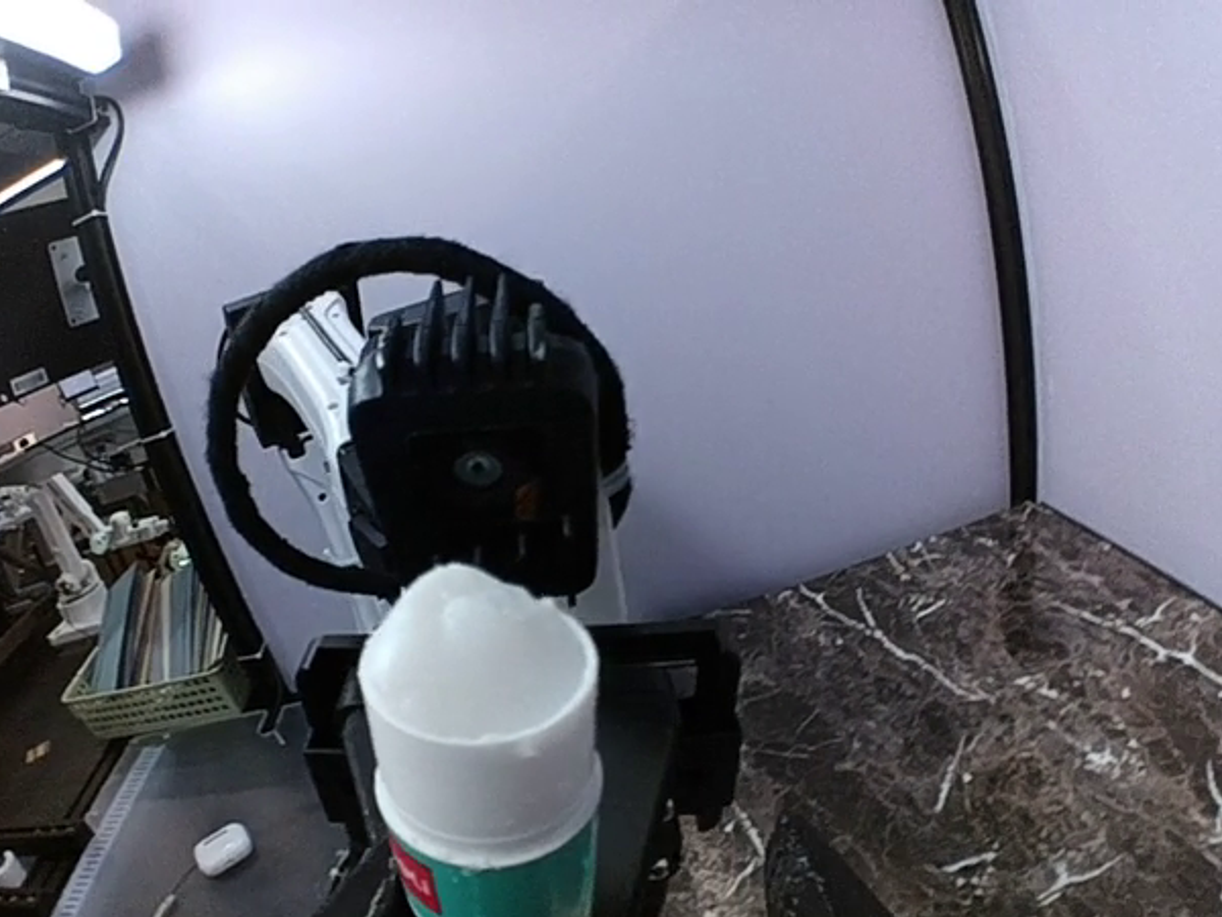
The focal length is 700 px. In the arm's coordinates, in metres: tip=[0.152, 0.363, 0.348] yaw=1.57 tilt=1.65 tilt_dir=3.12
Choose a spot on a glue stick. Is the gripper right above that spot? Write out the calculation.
Glue stick: at (479, 677)
Where the gripper would land: (622, 907)
Error right in the picture ≈ -0.001 m
Error up in the picture ≈ -0.021 m, ignoring height (the point only appears above the landing spot because of the viewpoint)
Picture right, in the arm's axes = (cos(yaw), sin(yaw)) = (cos(1.57), sin(1.57)) = (0.001, 1.000)
Picture up, in the arm's axes = (-sin(yaw), cos(yaw)) = (-1.000, 0.001)
Move = error right × picture right + error up × picture up = -0.001 × (0.001, 1.000) + (-0.021) × (-1.000, 0.001) = (0.021, -0.001) m
New position = tip + move = (0.152, 0.363) + (0.021, -0.001) = (0.173, 0.362) m
Distance to move = √(0.021² + (-0.001)²) = 0.021 m
Lined up (within 0.02 m)? 0.021 ≥ 0.02, so no
